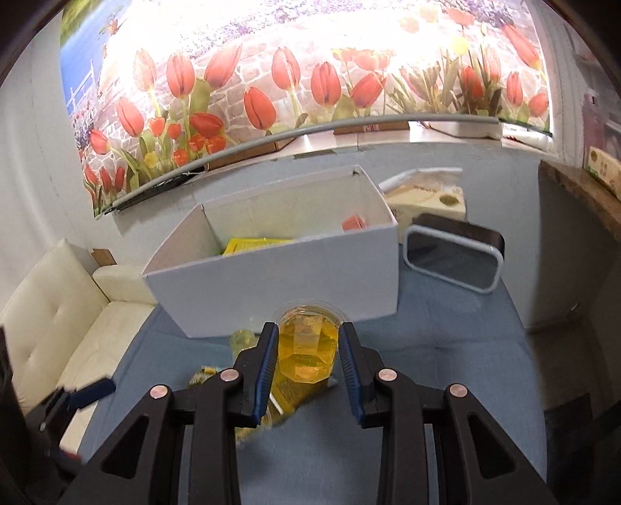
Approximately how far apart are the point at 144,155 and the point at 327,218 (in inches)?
20.99

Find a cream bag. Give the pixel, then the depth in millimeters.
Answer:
(427,198), 301 millimeters

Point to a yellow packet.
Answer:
(252, 245)

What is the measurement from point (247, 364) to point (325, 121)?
1.575 feet

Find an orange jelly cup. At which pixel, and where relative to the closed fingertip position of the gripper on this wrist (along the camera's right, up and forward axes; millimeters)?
(309, 350), offset (0, -7, -8)

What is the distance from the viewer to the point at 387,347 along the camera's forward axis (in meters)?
0.233

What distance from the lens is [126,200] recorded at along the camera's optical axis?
1.856 feet

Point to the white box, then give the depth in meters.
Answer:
(271, 279), 0.228 meters

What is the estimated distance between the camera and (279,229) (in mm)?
420

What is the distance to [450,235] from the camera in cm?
24.2

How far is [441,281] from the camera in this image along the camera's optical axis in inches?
11.00

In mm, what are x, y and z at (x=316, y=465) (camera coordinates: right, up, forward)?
(9, -169, 153)

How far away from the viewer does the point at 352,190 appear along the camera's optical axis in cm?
37.0

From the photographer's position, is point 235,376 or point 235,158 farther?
point 235,158

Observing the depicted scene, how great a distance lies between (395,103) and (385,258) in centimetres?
37.6

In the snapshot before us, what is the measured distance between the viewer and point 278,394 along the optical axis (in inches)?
7.10

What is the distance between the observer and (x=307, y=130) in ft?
1.409

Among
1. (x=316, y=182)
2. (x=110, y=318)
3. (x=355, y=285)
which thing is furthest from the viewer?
(x=110, y=318)

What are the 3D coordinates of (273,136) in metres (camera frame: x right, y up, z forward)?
(-0.068, 0.277, 0.444)

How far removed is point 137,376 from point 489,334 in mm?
462

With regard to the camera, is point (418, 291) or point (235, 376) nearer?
point (235, 376)
